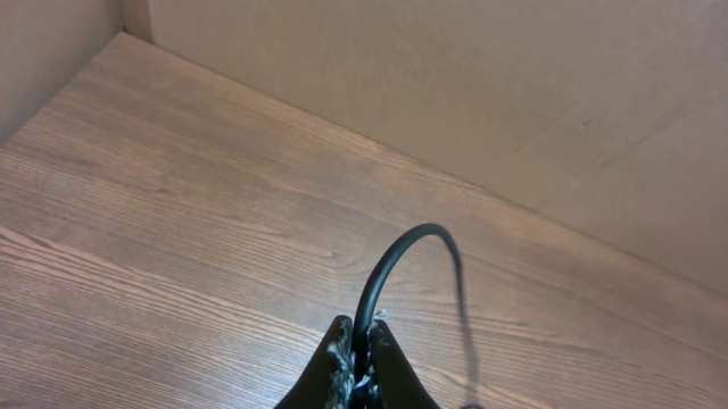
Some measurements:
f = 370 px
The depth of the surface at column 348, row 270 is 58.4 centimetres.
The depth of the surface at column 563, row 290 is 72.6 centimetres.
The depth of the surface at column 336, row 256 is 58.8 centimetres.
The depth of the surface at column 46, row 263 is 44.8 centimetres.
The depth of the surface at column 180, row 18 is 60.3 centimetres.
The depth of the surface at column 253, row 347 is 48.5 centimetres.
